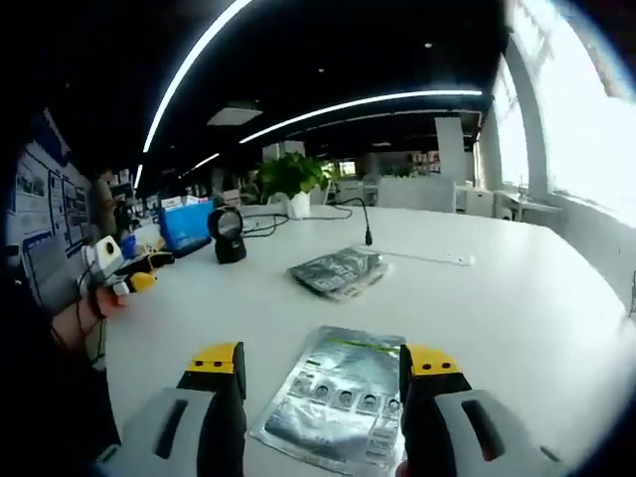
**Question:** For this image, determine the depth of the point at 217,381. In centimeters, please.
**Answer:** 6.0 centimeters

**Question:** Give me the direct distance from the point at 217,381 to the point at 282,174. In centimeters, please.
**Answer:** 87.6 centimeters

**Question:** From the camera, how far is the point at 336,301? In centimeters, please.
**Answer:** 30.1 centimeters

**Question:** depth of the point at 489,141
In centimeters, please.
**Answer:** 329.9 centimeters

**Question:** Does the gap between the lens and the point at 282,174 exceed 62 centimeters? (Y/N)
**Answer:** Y

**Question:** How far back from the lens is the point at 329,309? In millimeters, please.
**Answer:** 283 millimeters

